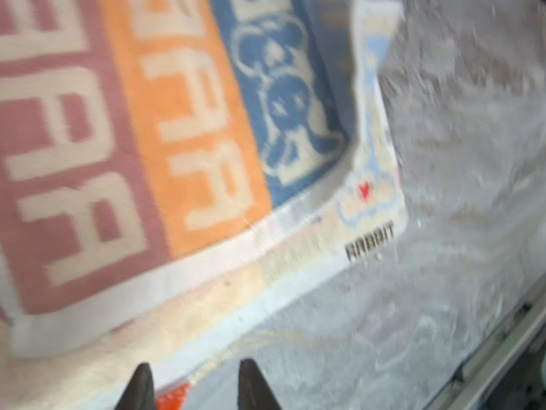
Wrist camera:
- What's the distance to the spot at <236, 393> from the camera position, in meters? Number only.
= 0.171
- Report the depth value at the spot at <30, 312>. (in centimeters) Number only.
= 11.2
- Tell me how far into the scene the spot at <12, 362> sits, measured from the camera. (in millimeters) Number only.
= 108
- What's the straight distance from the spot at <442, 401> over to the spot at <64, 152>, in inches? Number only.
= 11.9
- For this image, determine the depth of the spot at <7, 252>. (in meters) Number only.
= 0.107
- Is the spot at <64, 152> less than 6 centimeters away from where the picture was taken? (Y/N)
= N
